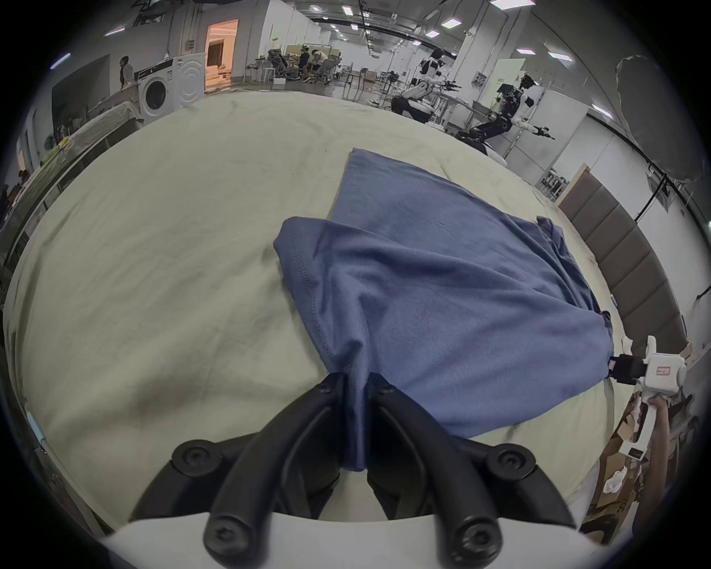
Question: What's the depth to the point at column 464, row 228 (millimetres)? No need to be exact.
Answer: 232mm

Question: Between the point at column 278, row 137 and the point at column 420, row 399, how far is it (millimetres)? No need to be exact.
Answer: 373mm

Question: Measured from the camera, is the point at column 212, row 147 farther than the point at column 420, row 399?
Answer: Yep

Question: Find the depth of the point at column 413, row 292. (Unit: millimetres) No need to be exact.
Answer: 151mm

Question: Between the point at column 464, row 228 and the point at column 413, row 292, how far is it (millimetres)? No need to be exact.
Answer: 145mm

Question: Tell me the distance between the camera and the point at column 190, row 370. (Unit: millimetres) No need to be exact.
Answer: 87mm

